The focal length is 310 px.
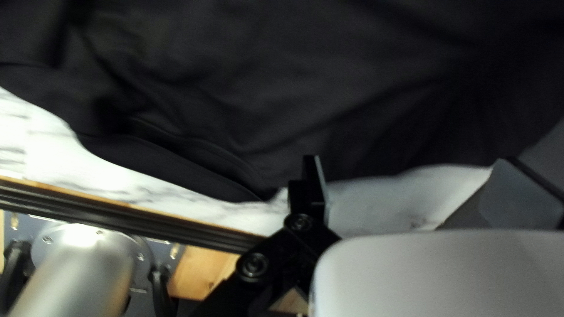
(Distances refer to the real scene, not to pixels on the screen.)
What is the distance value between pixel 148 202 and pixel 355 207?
0.233 metres

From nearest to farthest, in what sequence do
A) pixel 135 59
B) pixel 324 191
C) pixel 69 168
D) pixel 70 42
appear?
pixel 324 191
pixel 70 42
pixel 135 59
pixel 69 168

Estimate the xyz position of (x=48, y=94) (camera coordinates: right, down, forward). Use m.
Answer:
(-0.156, -0.046, 0.215)

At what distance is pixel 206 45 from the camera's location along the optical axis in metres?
0.224

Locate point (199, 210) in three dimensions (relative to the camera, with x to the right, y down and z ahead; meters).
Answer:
(-0.081, 0.055, 0.341)

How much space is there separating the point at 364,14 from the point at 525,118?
21.4 cm

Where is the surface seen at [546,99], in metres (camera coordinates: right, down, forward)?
(0.270, -0.060, 0.305)

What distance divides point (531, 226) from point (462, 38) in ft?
0.651

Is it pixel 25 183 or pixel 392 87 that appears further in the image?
pixel 25 183

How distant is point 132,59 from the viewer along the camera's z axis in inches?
8.57

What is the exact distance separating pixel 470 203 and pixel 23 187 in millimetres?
494

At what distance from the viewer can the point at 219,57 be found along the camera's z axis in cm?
23.2

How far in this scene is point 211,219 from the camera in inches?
13.87

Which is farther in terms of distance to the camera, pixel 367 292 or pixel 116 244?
pixel 116 244

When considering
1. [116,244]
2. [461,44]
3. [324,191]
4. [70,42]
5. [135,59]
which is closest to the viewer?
[324,191]

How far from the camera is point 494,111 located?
307mm

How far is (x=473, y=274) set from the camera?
0.068m

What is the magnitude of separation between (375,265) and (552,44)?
0.326 meters

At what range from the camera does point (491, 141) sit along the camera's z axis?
32.7 centimetres

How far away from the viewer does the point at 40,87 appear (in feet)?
0.702

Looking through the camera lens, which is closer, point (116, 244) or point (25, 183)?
point (25, 183)

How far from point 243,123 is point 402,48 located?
0.146 metres

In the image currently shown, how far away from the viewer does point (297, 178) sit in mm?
293
